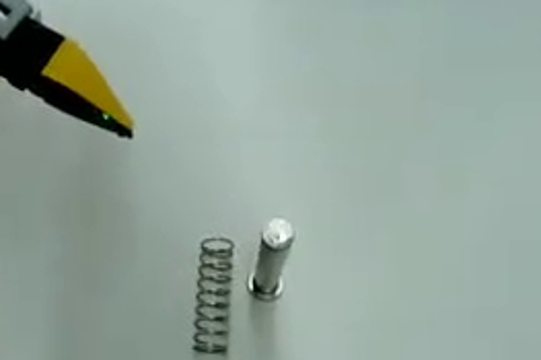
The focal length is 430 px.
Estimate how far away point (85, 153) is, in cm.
23.5
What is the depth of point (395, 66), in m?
0.28
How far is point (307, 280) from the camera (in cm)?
20.5
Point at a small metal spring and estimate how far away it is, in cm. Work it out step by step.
Position in the image: (219, 249)
Edge pixels: (209, 353), (218, 238)
Span in pixels = sqrt((218 - 209)^2 + (353 - 238)^2) = 115 px
True span: about 5.6 cm
Distance = focal length * true span / span in pixels = 430 * 5.6 / 115 = 20.9 cm
